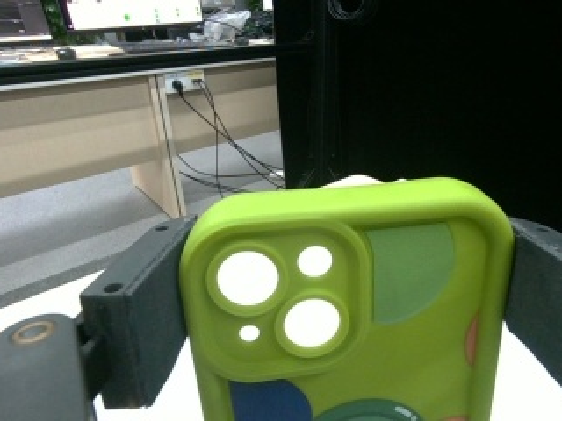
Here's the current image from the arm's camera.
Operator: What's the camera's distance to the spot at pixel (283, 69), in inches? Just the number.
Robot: 53.1
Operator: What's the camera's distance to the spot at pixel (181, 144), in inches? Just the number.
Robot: 67.9
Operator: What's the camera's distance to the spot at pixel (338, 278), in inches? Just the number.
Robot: 3.4
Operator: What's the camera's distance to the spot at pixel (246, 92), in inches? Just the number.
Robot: 69.8
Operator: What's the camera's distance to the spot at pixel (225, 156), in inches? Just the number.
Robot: 92.8
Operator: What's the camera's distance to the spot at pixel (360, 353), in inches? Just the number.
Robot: 3.6
